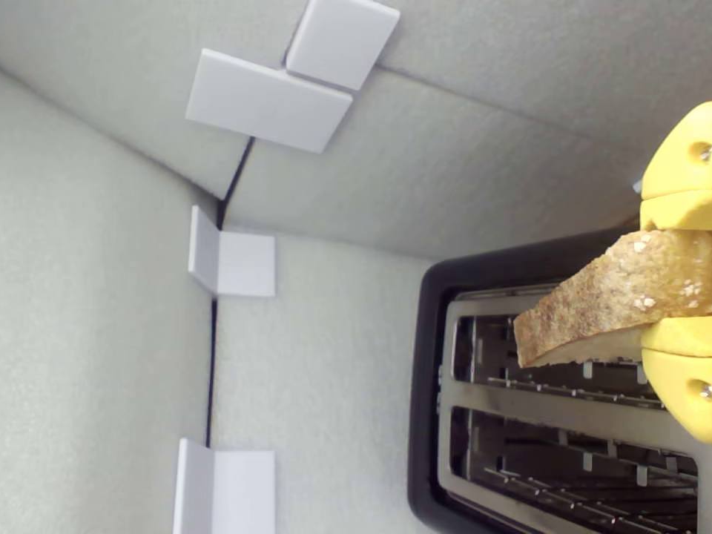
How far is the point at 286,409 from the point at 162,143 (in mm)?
272

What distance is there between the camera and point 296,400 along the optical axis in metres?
0.54

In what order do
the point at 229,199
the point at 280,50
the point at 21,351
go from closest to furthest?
the point at 21,351
the point at 280,50
the point at 229,199

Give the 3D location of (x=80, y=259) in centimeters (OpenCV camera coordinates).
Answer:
(-19.7, -0.5, 39.1)

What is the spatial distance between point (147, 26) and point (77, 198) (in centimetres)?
13.5

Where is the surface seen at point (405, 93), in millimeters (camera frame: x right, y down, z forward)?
(40, -140, 448)

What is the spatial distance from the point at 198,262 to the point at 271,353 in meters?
0.12

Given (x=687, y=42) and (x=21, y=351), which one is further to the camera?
(x=687, y=42)

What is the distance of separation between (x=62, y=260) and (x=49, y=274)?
0.02 meters

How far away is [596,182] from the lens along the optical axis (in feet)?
1.86

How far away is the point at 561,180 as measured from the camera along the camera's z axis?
565mm

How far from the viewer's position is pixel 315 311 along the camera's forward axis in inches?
23.29

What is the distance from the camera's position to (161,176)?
515 millimetres

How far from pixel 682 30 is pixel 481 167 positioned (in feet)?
0.63

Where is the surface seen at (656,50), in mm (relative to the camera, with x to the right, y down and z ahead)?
(225, -162, 421)

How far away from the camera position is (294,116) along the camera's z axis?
46.2cm

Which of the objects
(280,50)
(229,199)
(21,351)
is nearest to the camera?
(21,351)

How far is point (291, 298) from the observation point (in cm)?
58.6

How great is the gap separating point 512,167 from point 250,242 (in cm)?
28.1

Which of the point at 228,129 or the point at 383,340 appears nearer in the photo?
the point at 228,129

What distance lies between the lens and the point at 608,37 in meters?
0.41

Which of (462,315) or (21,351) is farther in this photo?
(462,315)

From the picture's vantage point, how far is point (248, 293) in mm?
564
